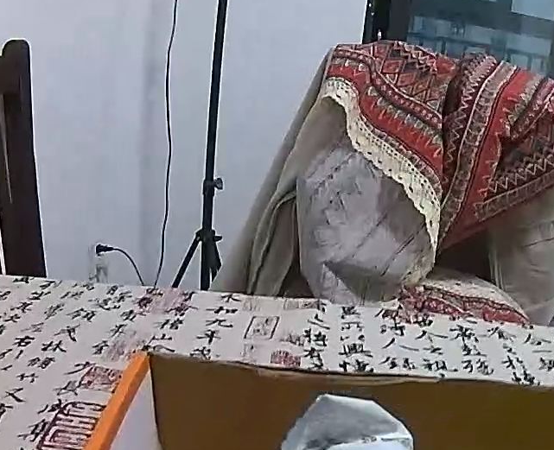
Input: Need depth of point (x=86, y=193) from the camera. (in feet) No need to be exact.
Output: roughly 5 ft
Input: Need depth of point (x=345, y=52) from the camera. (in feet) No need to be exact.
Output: roughly 4 ft
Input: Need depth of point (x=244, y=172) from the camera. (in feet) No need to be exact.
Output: roughly 6 ft
